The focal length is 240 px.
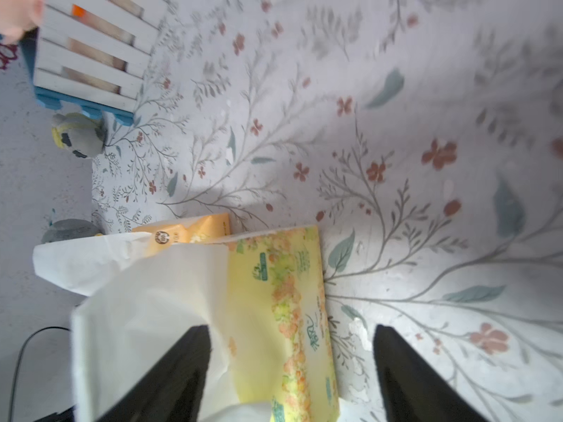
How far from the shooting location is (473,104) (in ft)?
0.402

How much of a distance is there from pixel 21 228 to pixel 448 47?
697mm

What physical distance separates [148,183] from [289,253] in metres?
0.279

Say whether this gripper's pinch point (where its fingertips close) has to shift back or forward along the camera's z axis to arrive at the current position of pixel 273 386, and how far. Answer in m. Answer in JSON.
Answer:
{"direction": "forward", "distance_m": 0.042}

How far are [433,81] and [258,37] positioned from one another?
0.504ft

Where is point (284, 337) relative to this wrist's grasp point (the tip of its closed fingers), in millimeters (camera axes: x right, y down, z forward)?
(-2, 19, 41)

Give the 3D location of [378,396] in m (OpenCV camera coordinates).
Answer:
(0.066, 0.117, 0.159)

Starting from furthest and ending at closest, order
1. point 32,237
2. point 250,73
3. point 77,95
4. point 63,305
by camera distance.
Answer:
point 63,305 → point 32,237 → point 77,95 → point 250,73

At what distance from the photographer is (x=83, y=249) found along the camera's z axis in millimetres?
202

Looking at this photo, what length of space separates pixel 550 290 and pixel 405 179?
8.2 cm

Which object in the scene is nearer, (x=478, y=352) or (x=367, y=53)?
(x=478, y=352)

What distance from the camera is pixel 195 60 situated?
26.6 cm

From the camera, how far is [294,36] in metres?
0.188

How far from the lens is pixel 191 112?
0.895 feet

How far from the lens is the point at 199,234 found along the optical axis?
0.211m

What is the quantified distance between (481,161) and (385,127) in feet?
0.181

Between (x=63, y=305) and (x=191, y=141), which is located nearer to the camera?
(x=191, y=141)

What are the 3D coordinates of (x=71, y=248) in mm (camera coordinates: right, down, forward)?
(-171, 28, 200)

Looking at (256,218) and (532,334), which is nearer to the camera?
(532,334)

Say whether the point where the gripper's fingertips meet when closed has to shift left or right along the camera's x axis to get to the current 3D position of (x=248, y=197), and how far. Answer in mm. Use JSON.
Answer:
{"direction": "left", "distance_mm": 35}

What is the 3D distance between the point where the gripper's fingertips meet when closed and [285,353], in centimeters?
4.8

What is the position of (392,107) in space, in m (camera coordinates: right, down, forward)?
(0.071, -0.061, 0.147)

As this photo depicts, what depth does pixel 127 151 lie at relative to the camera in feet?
1.228

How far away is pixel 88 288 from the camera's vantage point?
201 mm

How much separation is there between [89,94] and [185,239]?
253 mm

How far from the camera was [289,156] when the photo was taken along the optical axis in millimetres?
195

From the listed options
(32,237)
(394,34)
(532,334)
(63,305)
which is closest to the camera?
(532,334)
